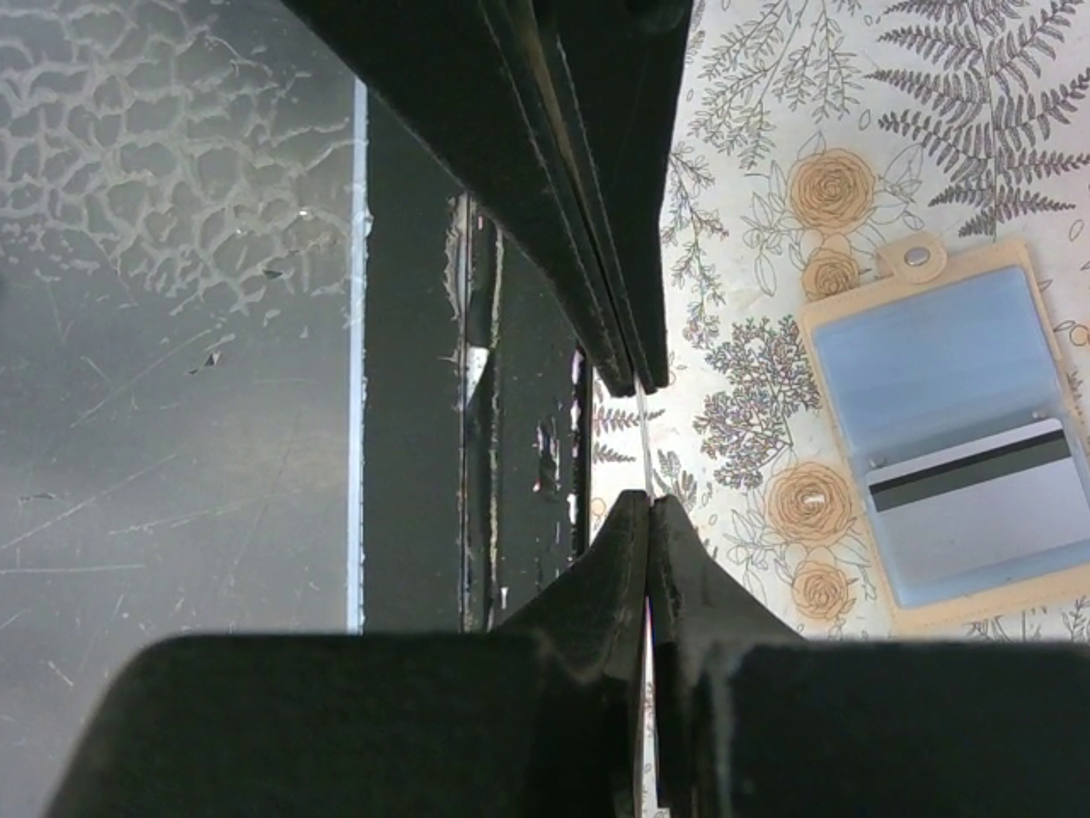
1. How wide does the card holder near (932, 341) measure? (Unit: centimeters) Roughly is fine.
10 centimeters
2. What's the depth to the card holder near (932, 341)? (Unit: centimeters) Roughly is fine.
33 centimeters
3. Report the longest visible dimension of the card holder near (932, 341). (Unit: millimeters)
172 millimeters
